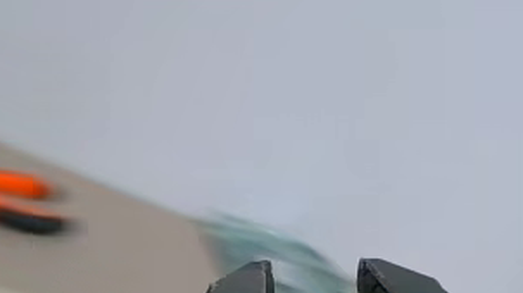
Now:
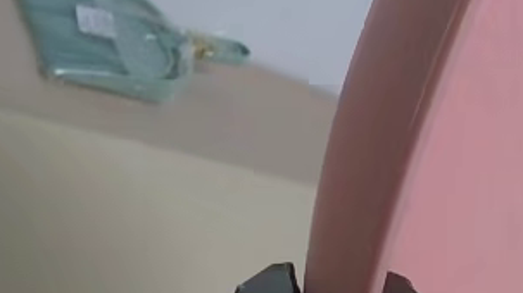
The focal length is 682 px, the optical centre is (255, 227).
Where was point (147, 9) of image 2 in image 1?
[315, 258]
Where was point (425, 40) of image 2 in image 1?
moved
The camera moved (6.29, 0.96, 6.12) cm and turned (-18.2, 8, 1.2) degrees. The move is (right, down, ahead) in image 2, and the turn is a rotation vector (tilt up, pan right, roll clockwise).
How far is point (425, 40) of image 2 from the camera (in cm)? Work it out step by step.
Match in image 1: it moved, so can't triangulate
Depth ≈ 6.9 cm
